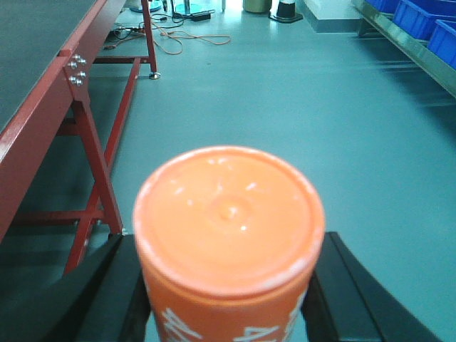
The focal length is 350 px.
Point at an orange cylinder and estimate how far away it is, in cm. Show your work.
Position in the image: (228, 213)
Endpoints: (135, 244), (321, 244)
Span in the image = 321 − 135 = 186 px
Real span ≈ 4.6 cm
Depth = focal length × real span / span in the image = 350 × 4.6 / 186 = 8.7 cm
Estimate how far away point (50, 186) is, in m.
1.594
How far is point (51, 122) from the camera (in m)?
0.768
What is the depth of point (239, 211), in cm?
9.6
